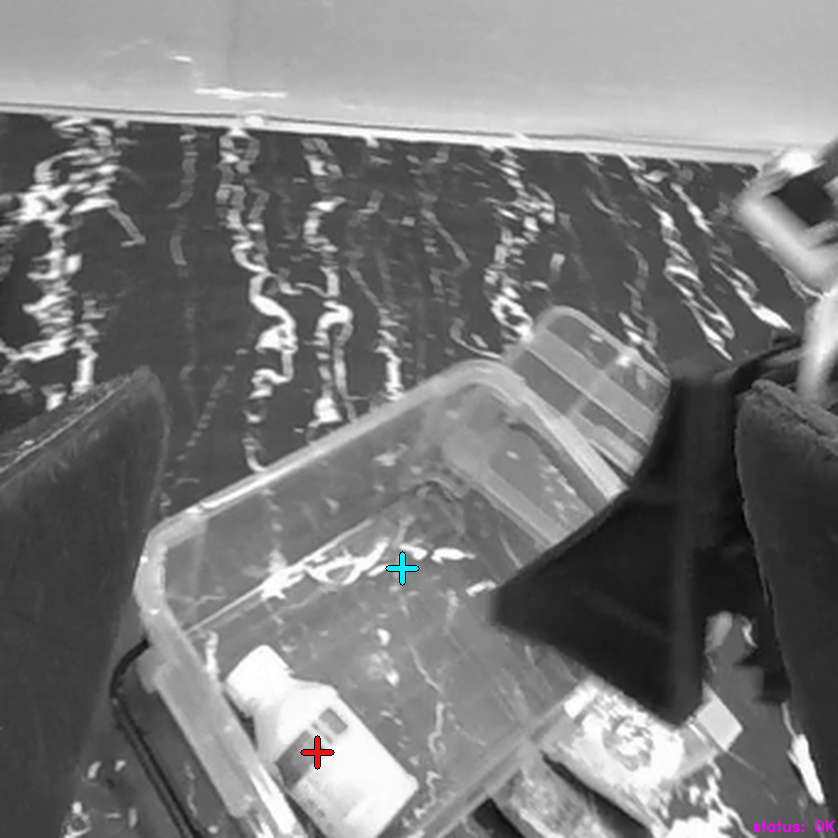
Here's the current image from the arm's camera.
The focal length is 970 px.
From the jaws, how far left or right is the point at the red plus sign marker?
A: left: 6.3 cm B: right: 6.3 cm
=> A
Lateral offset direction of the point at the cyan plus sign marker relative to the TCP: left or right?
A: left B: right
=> A
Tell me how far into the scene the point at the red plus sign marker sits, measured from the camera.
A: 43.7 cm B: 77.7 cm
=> A
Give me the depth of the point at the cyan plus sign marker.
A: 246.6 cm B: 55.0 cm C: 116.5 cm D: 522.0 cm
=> B
